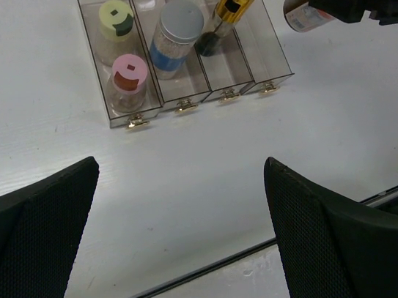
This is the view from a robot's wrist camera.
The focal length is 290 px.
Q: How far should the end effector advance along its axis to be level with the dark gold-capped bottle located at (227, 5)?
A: 12 inches
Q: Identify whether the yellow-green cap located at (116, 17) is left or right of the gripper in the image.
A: left
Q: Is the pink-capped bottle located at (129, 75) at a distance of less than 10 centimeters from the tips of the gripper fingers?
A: no
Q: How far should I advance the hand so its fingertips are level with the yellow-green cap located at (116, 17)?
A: 11 inches
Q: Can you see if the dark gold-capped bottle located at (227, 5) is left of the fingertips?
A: no
